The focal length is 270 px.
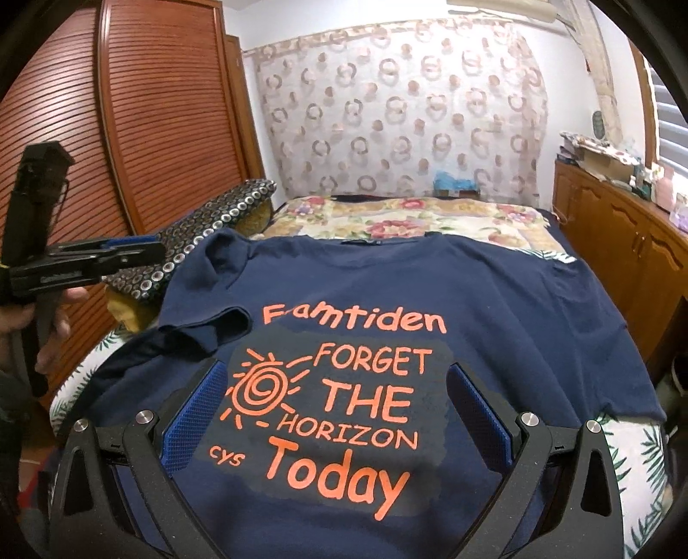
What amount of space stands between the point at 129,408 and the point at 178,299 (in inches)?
5.21

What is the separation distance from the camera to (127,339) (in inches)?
11.05

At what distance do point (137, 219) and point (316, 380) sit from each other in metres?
0.90

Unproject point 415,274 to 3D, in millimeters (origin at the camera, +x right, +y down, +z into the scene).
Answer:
(89, -13, 292)

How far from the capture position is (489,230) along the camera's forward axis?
3.155 ft

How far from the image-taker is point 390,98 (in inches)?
61.31

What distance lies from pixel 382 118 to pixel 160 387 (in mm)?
2050

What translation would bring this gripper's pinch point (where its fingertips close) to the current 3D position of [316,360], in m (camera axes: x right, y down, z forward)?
(-0.018, 0.026, 0.086)

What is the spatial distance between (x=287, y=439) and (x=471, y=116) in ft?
6.87

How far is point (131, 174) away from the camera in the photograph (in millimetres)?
650

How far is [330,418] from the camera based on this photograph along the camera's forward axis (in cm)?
16.5

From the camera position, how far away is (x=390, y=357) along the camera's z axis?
204 millimetres

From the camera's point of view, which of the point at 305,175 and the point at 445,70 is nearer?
the point at 445,70

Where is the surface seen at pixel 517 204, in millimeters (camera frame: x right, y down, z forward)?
(1385, -620, 1614)

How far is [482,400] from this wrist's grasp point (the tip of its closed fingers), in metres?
0.07

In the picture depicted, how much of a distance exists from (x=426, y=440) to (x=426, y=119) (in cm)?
203.2

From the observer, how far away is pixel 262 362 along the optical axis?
0.22m

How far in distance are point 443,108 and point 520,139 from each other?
2.007 ft

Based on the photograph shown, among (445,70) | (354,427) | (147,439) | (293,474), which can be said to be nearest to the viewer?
(147,439)

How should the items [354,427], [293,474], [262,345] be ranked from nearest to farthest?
[293,474] < [354,427] < [262,345]

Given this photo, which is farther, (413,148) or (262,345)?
(413,148)

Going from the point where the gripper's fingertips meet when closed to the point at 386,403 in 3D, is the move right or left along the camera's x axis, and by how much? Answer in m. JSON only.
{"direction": "right", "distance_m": 0.034}

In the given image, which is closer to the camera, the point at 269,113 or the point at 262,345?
the point at 262,345

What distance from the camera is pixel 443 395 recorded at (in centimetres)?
16.5

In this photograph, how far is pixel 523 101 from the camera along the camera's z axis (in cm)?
117.5

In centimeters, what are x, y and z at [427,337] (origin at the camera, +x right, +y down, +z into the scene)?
(7.7, 4.4, 21.4)

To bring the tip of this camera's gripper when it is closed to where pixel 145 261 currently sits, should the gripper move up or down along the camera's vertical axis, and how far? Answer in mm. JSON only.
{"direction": "up", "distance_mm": 55}
